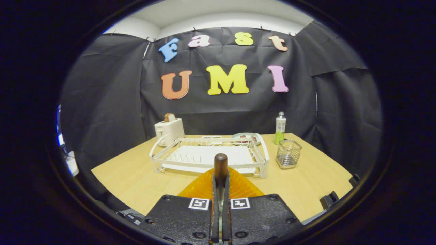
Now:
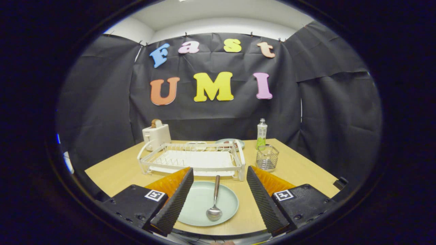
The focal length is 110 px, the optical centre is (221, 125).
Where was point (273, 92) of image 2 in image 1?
[289, 85]
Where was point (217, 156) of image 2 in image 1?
[235, 152]
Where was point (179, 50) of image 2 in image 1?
[189, 44]
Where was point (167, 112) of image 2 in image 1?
[179, 106]
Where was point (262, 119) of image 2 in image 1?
[281, 113]
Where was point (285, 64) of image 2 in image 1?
[298, 58]
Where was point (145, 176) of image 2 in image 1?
[157, 174]
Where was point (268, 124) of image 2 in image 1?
[286, 117]
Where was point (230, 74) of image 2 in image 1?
[244, 66]
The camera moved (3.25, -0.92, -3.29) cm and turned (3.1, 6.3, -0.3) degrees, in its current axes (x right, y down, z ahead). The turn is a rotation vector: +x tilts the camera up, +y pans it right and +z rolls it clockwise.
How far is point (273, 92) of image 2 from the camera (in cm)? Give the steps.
Same point in image 1: (289, 85)
Lens distortion: too large to triangulate
Depth ≈ 91.3 cm
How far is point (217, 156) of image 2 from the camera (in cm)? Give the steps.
Same point in image 1: (235, 152)
Lens distortion: too large to triangulate
Depth ≈ 53.6 cm
